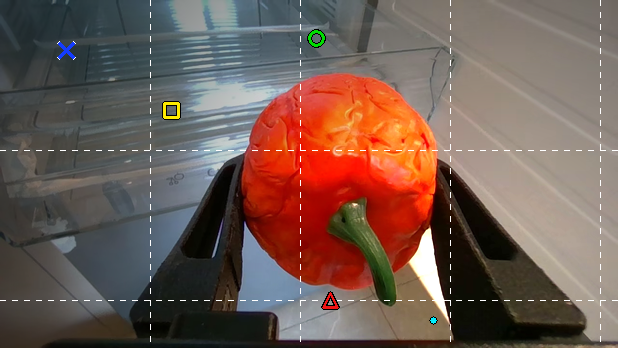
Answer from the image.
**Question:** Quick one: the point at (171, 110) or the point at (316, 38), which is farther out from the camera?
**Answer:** the point at (316, 38)

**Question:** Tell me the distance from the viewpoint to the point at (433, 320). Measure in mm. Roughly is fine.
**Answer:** ~1119mm

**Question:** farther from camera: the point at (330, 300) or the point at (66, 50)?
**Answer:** the point at (330, 300)

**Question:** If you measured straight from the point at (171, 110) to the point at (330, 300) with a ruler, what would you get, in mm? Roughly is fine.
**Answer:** ~1022mm

